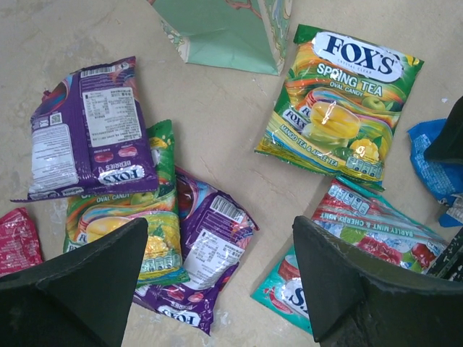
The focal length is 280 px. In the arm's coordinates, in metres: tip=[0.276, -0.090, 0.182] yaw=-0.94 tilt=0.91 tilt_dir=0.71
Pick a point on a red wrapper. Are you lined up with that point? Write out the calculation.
Red wrapper: pixel (19, 238)
Going straight down, the gripper lands at: (239, 211)
Error right in the image ≈ -0.250 m
Error up in the image ≈ -0.033 m
Image right, in the arm's axes = (cos(yaw), sin(yaw)) = (cos(-0.94), sin(-0.94)) = (0.590, -0.808)
Image up, in the arm's axes = (-sin(yaw), cos(yaw)) = (0.808, 0.590)
Move = error right · image right + error up · image up = -0.250 · (0.590, -0.808) + (-0.033) · (0.808, 0.590) = (-0.174, 0.183) m
Goal = tip + move = (0.276, -0.090) + (-0.174, 0.183) = (0.102, 0.093) m
Length of the move = √((-0.174)² + 0.183²) = 0.253 m
Lined up (within 0.02 m)? 0.253 ≥ 0.02, so no
